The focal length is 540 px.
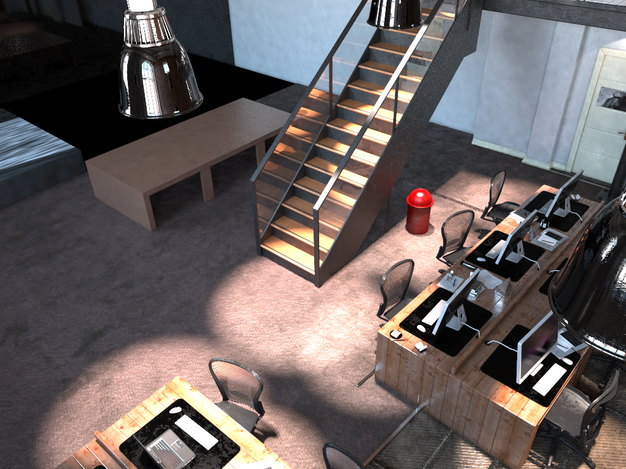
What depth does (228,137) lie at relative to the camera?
975 centimetres

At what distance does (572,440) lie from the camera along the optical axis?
5.03m

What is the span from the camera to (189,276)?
7720 millimetres

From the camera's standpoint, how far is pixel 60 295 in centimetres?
742

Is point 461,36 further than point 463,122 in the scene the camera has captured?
No

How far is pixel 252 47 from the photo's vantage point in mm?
14536

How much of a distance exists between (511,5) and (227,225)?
543 cm

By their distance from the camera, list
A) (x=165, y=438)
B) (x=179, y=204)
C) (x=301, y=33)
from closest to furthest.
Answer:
(x=165, y=438) < (x=179, y=204) < (x=301, y=33)

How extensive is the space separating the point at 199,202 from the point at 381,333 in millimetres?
4765

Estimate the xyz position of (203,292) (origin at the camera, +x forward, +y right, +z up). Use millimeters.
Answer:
(7429, -1504, -792)

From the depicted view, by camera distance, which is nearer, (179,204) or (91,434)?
(91,434)

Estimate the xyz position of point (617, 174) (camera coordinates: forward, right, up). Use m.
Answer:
(8.91, 5.01, 0.98)

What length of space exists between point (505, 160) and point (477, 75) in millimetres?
1824

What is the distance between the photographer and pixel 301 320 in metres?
6.95

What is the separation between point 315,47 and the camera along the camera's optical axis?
1308 centimetres

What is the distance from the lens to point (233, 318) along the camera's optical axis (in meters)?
7.01

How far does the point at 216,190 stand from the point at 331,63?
127 inches

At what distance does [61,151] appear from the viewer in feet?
32.8

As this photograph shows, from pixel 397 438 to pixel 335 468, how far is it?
4.37 feet

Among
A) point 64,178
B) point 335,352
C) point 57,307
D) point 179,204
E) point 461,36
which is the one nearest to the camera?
point 335,352

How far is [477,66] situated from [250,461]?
881 cm

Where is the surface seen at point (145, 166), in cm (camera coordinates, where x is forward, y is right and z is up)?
(890, -275, 112)

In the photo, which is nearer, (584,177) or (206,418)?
(206,418)
